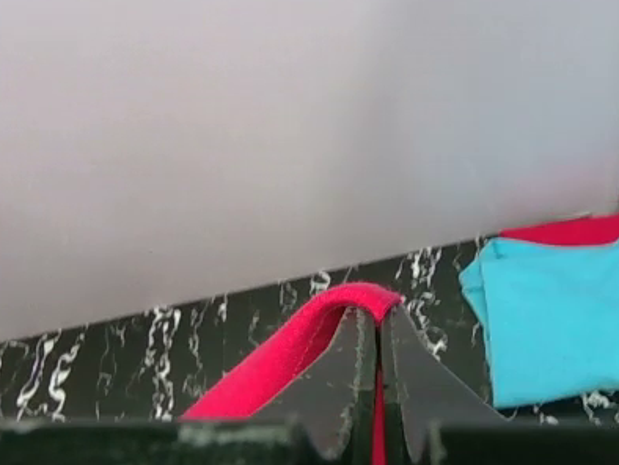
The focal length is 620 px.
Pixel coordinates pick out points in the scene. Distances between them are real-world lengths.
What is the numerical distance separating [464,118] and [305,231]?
242mm

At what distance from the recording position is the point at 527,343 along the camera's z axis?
649mm

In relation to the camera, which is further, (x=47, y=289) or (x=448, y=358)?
(x=47, y=289)

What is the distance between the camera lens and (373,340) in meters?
0.116

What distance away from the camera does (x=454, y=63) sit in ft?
2.035

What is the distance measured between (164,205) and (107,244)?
0.097 meters

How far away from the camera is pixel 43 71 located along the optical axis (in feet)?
1.981

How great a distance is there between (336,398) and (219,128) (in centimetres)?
59.6

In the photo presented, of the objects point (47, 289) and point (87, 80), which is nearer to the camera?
point (87, 80)

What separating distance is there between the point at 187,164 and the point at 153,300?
0.244m

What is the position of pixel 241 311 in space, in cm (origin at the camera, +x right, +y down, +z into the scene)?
(-8.7, 10.4, 82.4)

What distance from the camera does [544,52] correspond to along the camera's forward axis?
0.616m

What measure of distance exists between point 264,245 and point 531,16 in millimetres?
415

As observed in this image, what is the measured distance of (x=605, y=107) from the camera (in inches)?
26.41

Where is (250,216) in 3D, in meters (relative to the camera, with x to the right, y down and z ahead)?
(-0.069, -0.020, 0.754)

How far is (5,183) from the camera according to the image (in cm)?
69.4

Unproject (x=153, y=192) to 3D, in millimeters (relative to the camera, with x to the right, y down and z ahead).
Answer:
(-174, -45, 719)

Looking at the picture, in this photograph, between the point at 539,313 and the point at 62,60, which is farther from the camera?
the point at 539,313

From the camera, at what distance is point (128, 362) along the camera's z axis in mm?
814

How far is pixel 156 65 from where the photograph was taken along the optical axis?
0.606 meters

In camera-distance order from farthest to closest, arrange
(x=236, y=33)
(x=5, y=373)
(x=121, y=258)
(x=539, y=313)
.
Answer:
(x=5, y=373) → (x=121, y=258) → (x=539, y=313) → (x=236, y=33)

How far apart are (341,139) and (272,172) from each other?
89mm

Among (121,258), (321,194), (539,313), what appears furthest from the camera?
(121,258)
